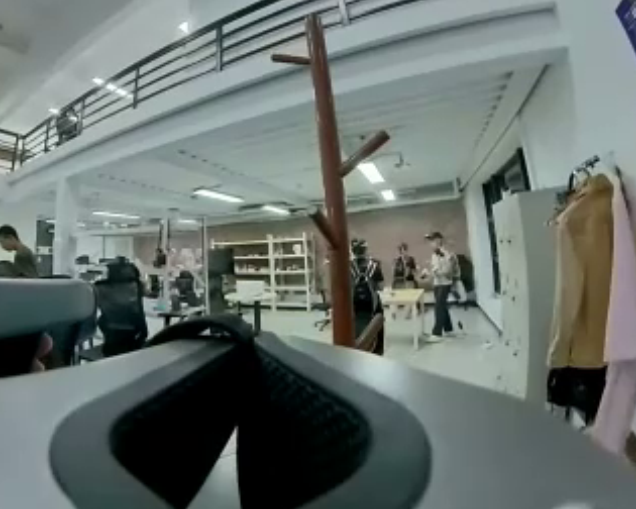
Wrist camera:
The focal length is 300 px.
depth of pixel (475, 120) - 3280mm.
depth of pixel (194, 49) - 2590mm.
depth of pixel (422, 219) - 6361mm.
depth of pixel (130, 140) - 2683mm.
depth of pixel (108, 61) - 4041mm.
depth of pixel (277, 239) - 5845mm.
